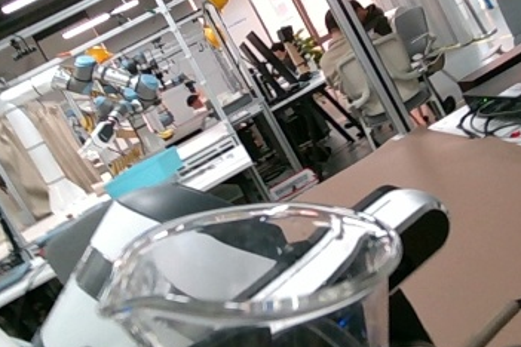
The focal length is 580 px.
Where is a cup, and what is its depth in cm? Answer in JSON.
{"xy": [251, 306], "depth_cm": 9.6}
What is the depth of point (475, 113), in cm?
114.8
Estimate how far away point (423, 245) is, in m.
0.229
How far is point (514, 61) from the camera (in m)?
1.289
